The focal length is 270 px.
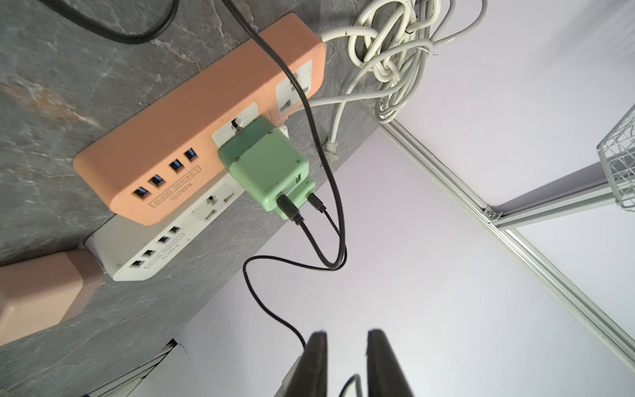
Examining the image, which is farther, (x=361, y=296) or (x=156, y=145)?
(x=361, y=296)

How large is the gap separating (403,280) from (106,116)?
672mm

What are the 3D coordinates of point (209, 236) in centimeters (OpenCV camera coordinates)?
(-13.2, 4.3, 35.8)

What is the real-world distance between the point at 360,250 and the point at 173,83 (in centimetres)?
60.0

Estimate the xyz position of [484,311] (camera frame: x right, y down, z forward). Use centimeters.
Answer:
(42.5, 26.7, 67.3)

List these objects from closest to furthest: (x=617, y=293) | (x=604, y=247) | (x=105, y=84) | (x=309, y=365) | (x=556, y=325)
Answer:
(x=309, y=365), (x=105, y=84), (x=604, y=247), (x=617, y=293), (x=556, y=325)

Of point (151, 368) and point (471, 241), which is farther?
point (471, 241)

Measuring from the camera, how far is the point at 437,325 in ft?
2.192

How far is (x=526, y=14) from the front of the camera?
0.351 metres

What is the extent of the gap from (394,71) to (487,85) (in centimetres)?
22.8

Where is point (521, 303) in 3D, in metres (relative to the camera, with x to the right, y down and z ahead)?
(0.525, 0.253, 0.675)

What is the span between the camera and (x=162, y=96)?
0.164 metres

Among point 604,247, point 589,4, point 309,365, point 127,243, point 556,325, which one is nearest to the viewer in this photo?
point 309,365

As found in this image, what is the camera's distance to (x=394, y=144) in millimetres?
750

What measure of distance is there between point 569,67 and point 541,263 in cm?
51.7

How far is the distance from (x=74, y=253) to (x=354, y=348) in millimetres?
607

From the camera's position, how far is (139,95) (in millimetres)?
153

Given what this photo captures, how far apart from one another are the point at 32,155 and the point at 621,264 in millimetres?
850

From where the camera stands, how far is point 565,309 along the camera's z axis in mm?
672

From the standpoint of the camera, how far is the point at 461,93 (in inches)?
20.63

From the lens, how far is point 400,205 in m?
0.721

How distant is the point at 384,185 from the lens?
729 mm

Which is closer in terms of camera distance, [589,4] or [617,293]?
[589,4]
